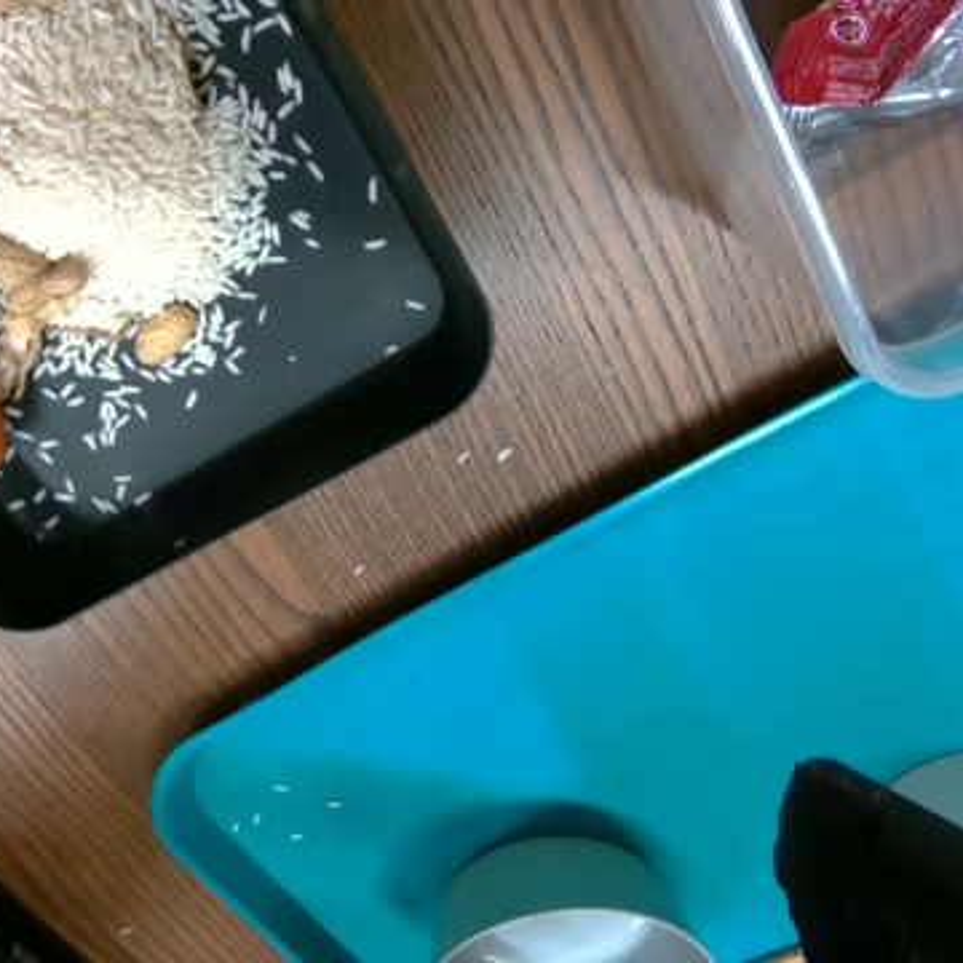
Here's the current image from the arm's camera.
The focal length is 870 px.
(1) Relative to the hand, does the teal tray at (x=910, y=587) fall on the left or right?
Solution: Right.
(2) How long is a straight line from the fingertips to the black tray at (x=333, y=397)?
Solution: ~19.3 cm.
(3) Would the hand remain short of the teal tray at (x=910, y=587) following a 30 cm forward move along its axis? Write 1 for yes and 0 for no.
Solution: 0
